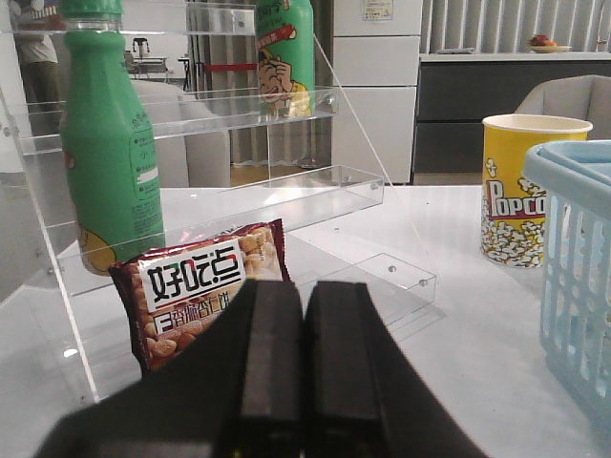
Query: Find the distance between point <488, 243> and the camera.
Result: 613 mm
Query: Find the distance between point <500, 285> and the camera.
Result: 552 mm
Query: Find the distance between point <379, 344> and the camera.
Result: 87 mm
